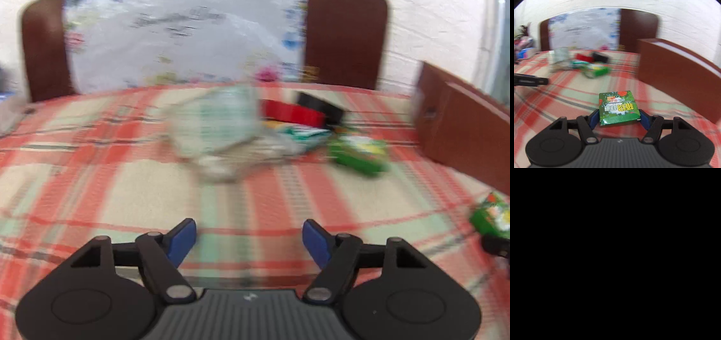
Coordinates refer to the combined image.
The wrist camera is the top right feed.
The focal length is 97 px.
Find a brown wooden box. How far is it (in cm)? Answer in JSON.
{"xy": [675, 72], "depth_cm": 17.8}
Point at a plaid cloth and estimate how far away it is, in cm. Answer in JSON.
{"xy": [565, 103], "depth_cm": 16.7}
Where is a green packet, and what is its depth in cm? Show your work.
Position in the image: (617, 107)
Edge pixels: (598, 110), (636, 104)
Span in the image = sqrt((636 - 598)**2 + (110 - 104)**2) = 38 px
True span ~ 5.2 cm
Distance = focal length * true span / span in the image = 97 * 5.2 / 38 = 13.3 cm
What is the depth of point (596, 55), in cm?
30.4
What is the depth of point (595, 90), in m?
0.208
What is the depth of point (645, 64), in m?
0.224
